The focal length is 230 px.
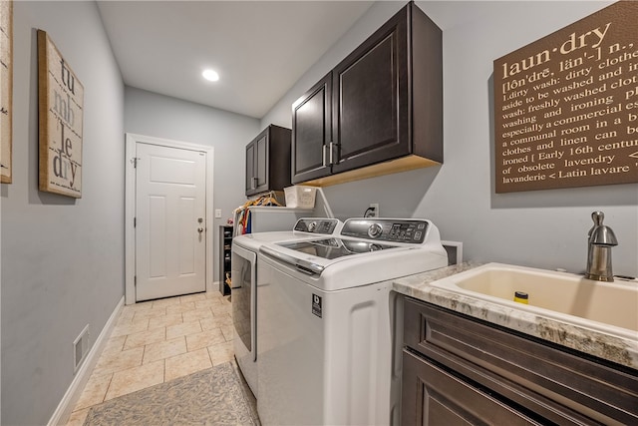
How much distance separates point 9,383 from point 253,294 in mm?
867

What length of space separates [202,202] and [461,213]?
3.18 metres

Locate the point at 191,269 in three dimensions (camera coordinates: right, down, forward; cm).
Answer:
(-175, 78, 324)

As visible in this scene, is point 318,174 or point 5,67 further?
point 318,174

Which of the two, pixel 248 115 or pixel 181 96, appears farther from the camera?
pixel 248 115

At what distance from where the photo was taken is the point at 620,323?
28.0 inches

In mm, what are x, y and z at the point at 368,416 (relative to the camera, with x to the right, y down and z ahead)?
(168, 692, 799)

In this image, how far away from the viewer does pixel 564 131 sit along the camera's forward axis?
91cm

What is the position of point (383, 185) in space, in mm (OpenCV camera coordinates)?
(459, -199, 1675)

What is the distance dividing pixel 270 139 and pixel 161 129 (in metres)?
1.59

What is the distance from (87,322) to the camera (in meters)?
1.59

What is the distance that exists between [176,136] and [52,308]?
8.50ft

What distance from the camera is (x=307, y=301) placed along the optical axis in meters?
0.80

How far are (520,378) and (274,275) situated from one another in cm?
82

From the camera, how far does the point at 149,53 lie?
7.51 ft

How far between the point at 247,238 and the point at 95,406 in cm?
127

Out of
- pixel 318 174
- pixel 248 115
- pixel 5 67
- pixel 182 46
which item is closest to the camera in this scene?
pixel 5 67

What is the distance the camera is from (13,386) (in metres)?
0.85

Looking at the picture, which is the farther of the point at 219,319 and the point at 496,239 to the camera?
the point at 219,319

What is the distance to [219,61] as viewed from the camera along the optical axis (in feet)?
7.76

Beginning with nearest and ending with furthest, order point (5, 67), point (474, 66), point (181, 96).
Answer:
point (5, 67)
point (474, 66)
point (181, 96)

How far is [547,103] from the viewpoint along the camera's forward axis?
951mm

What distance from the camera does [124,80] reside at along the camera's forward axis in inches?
108
